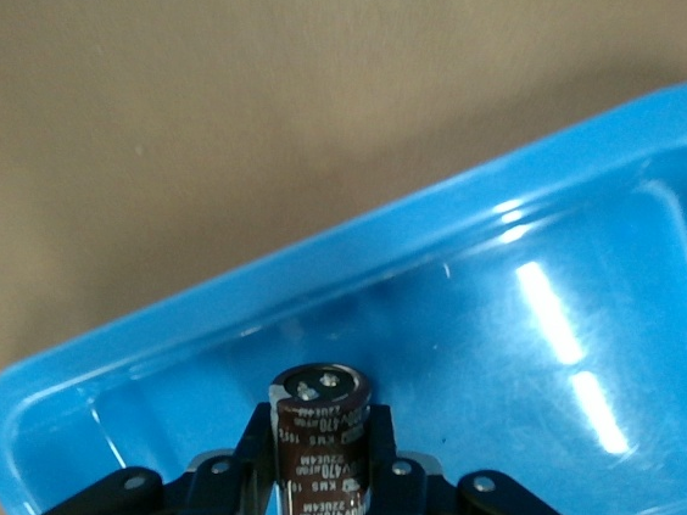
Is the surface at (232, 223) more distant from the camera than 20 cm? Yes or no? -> No.
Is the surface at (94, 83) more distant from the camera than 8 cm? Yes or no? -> Yes.
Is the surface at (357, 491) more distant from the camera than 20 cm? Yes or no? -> No.
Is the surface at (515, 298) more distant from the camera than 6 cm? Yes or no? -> Yes.
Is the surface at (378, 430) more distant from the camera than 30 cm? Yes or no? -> No.
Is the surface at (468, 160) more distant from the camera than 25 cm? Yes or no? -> No.
